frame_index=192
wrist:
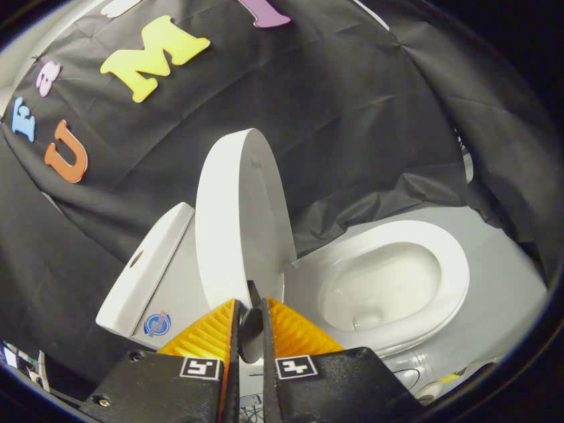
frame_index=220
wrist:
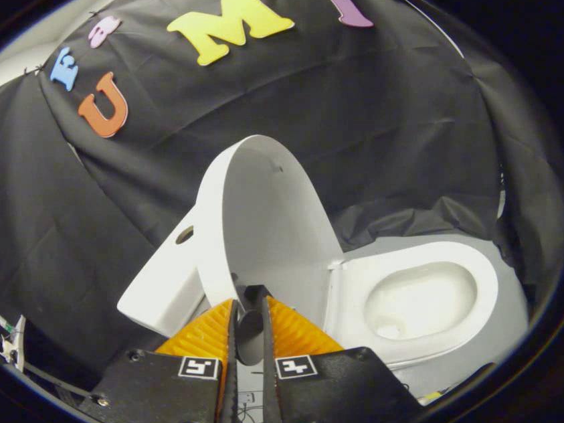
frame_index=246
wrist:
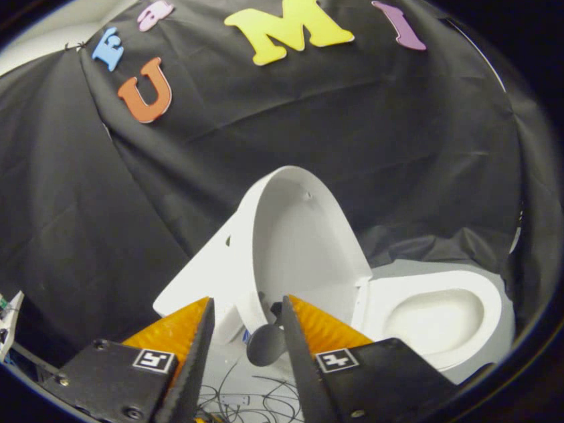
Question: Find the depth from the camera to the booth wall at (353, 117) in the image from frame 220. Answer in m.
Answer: 0.708 meters

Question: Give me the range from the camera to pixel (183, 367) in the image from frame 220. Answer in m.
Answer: 0.056 meters

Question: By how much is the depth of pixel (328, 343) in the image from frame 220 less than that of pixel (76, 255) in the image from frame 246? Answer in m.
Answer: 0.635 meters

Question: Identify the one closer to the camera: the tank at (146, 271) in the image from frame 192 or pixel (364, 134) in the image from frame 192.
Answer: the tank at (146, 271) in the image from frame 192

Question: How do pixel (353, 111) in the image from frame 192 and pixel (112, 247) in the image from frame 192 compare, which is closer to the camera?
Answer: pixel (353, 111) in the image from frame 192

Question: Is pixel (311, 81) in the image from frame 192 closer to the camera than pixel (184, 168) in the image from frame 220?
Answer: yes

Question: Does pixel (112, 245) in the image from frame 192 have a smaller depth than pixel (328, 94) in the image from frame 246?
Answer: no

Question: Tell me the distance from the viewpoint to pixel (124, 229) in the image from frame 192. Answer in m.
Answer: 0.920 meters

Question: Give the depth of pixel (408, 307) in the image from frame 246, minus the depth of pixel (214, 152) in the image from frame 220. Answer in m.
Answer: -0.406 meters

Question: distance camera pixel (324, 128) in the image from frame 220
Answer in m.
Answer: 0.748 meters

